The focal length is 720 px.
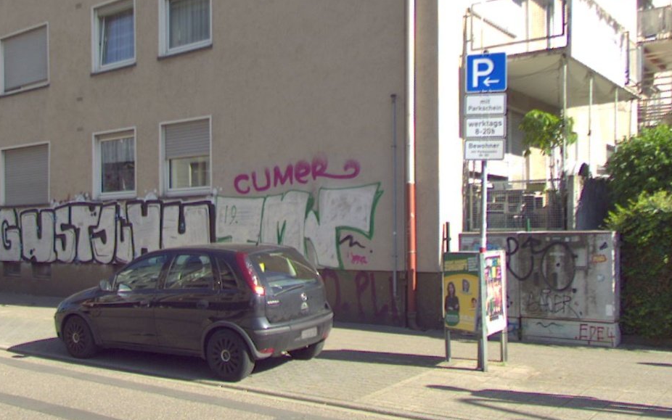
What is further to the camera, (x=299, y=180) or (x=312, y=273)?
(x=299, y=180)

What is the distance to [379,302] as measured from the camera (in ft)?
38.2

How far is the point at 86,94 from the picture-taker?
1541 cm

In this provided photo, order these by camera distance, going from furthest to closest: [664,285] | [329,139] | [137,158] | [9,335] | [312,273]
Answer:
[137,158], [329,139], [9,335], [664,285], [312,273]

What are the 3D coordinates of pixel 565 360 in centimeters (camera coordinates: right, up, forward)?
(253, -165, 873)

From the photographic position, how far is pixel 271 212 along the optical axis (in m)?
12.7

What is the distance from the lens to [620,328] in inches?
378

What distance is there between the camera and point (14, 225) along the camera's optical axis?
1685 centimetres

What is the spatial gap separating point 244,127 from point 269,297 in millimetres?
6154

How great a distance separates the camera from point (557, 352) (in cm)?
912

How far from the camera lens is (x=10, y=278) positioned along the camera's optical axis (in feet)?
56.3

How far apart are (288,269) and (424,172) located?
11.2 feet

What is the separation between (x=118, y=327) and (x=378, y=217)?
471 cm

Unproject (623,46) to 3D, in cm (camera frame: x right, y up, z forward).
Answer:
(484, 274, 1371)

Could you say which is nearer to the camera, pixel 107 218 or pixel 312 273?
pixel 312 273

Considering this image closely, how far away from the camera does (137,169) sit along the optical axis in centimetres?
1450

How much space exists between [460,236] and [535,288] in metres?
1.71

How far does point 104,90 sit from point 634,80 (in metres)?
10.4

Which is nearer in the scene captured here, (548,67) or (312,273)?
(312,273)

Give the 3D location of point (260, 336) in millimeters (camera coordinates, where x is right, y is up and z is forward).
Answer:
(-778, -1257, 7367)

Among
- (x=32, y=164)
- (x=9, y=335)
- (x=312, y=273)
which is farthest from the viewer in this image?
(x=32, y=164)

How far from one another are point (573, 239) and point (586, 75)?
4.29 m

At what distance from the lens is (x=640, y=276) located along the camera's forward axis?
384 inches
